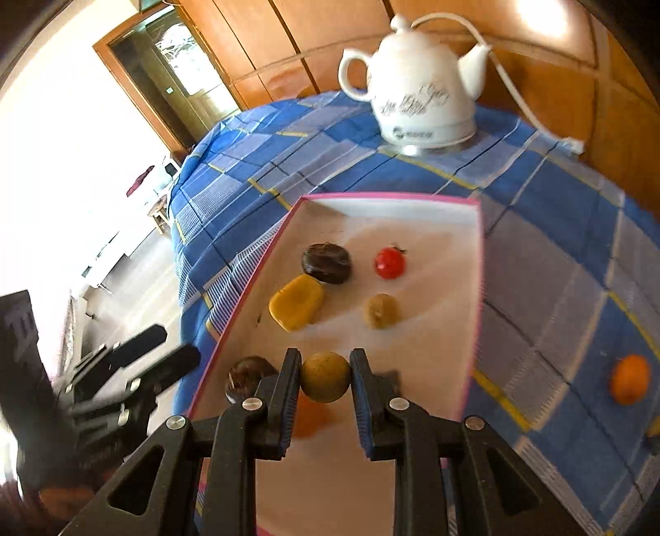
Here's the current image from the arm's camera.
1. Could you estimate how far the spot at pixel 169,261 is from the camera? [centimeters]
153.9
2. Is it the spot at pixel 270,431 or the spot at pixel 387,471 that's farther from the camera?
spot at pixel 387,471
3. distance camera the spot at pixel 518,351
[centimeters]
13.9
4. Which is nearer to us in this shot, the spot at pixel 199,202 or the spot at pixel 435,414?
spot at pixel 435,414
